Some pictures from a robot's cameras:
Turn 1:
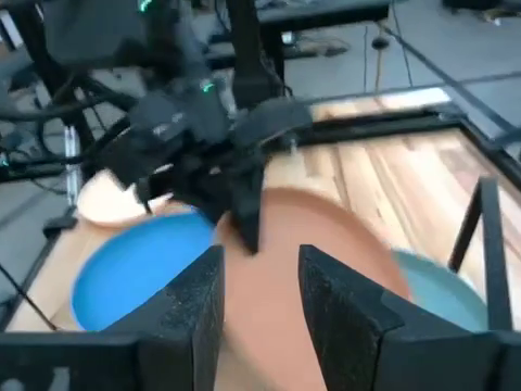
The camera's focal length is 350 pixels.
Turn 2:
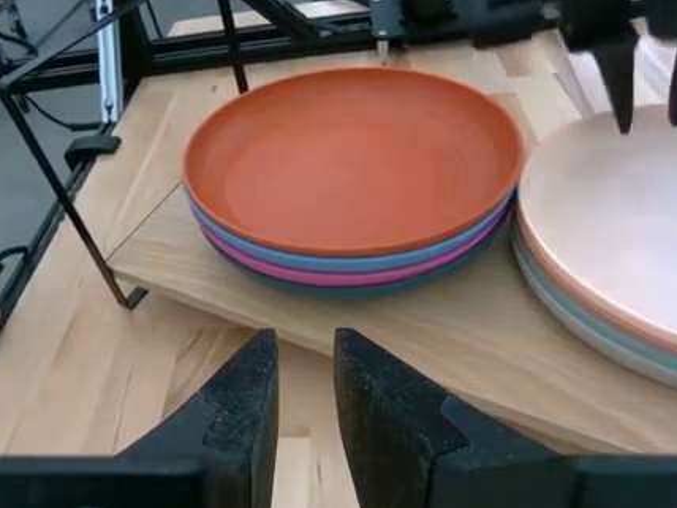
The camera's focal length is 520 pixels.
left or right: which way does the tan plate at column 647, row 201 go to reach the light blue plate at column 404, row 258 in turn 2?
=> left
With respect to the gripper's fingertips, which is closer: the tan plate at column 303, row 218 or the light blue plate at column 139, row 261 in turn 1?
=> tan plate
